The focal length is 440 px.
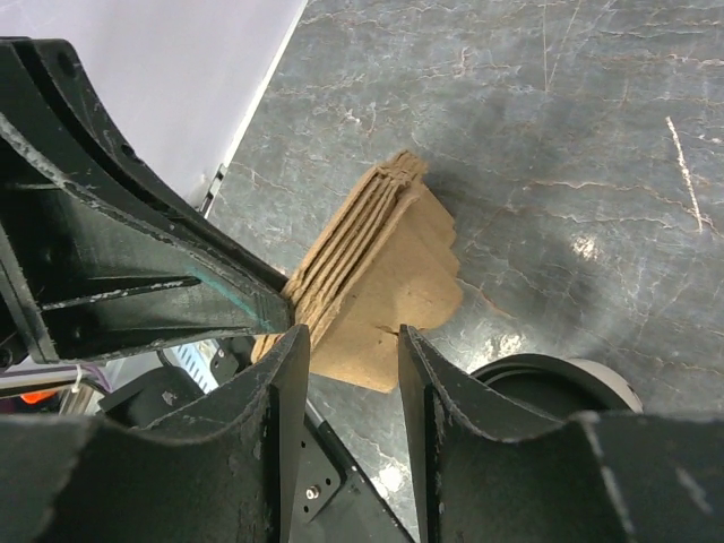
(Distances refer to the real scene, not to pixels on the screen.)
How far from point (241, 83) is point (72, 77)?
41.4 centimetres

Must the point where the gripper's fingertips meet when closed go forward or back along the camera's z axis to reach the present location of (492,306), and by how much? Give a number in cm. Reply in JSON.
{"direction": "forward", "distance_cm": 16.3}

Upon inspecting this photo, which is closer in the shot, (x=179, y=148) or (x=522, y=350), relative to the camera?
(x=522, y=350)

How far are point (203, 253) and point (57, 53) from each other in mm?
78

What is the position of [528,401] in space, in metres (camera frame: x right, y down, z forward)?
(0.065, 0.049, 0.169)

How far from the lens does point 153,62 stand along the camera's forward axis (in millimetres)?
461

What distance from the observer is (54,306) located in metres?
0.144

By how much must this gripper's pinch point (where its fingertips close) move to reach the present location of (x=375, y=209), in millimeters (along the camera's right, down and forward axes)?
(7, -44, 14)

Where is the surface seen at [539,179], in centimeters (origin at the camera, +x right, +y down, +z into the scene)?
(12.1, -6.3, 29.7)

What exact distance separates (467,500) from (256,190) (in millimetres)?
450

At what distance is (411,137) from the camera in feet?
1.182

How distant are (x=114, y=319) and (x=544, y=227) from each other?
255mm

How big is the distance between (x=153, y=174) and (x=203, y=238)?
0.100ft

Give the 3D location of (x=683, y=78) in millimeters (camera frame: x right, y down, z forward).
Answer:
(186, -111, 251)

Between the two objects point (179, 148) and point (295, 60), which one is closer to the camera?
point (295, 60)

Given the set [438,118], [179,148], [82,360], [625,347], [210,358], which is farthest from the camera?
[179,148]

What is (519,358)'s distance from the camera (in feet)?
0.623

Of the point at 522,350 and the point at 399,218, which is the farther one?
the point at 522,350

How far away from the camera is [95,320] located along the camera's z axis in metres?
0.160

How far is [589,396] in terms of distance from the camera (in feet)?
0.551

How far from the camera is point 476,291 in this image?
1.052ft

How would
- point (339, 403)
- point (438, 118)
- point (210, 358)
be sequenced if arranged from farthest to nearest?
1. point (210, 358)
2. point (339, 403)
3. point (438, 118)

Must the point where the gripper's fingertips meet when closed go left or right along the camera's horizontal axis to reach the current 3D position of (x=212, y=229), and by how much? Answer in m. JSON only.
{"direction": "left", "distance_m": 0.052}

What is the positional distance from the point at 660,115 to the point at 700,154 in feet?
0.105

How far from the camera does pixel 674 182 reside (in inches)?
9.88

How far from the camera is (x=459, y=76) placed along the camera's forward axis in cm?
33.7

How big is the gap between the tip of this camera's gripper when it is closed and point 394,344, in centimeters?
4.5
